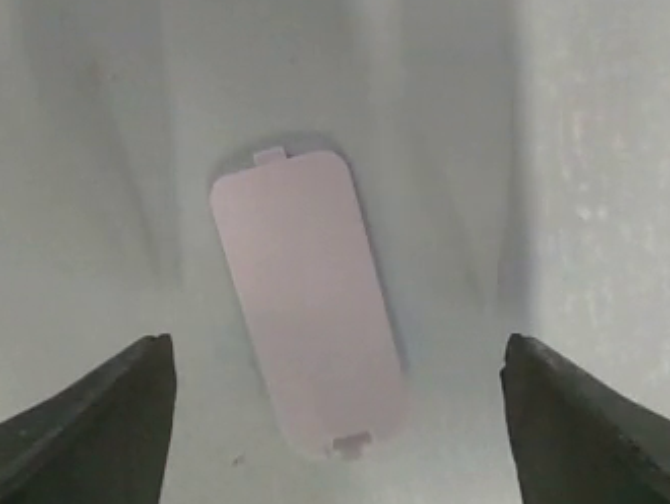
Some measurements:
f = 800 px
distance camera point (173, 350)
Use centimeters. approximately 16.5 cm
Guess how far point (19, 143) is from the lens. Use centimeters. approximately 15.2 cm
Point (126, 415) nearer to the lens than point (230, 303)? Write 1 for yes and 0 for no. 1
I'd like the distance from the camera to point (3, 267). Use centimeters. approximately 16.1 cm
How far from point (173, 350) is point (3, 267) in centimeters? approximately 3.8 cm
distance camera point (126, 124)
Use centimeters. approximately 15.0 cm
